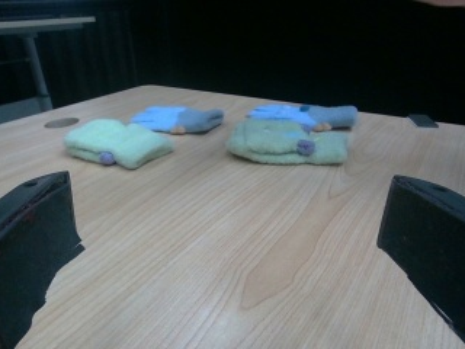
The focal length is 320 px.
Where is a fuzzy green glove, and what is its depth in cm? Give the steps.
Pixel: (266, 141)
Edges: (227, 141), (346, 141)
Size in pixels = 346 - 227 = 119 px
Real size ≈ 11.5 cm
Depth = focal length · real size / size in pixels = 320 · 11.5 / 119 = 30.9 cm
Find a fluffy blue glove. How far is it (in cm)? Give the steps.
Pixel: (173, 119)
Edges: (131, 119), (221, 119)
Size in pixels = 221 - 131 = 90 px
Real size ≈ 12.6 cm
Depth = focal length · real size / size in pixels = 320 · 12.6 / 90 = 44.8 cm
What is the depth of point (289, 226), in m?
0.216
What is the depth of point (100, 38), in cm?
188.4
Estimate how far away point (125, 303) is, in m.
0.166
